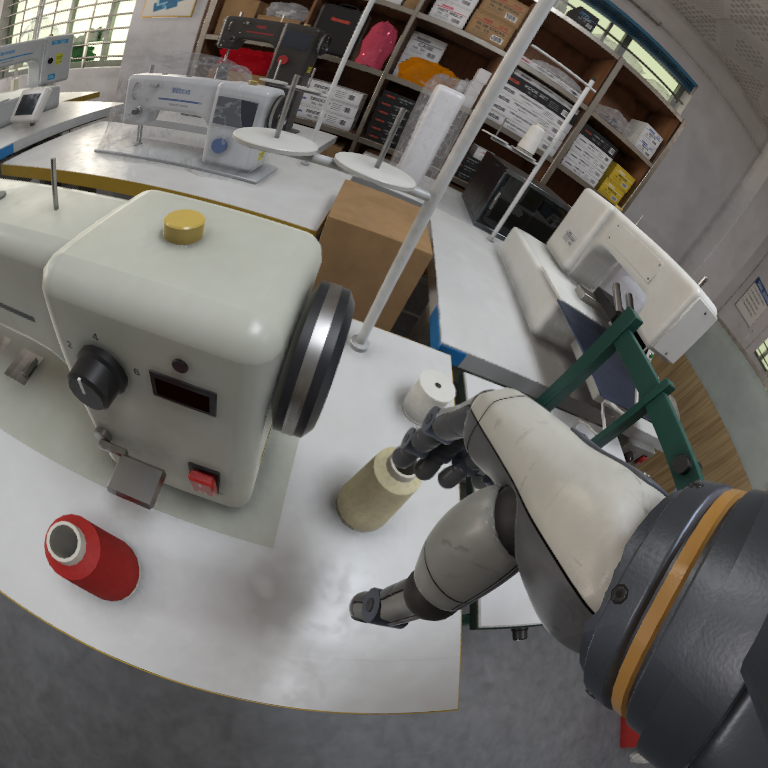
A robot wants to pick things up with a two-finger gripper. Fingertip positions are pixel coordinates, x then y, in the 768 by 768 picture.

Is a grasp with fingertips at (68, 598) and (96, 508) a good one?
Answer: Yes

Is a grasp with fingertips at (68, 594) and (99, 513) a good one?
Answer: Yes

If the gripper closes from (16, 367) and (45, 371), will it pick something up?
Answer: Yes

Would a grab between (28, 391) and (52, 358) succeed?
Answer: No

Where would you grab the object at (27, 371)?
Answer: [[19, 385], [44, 354]]

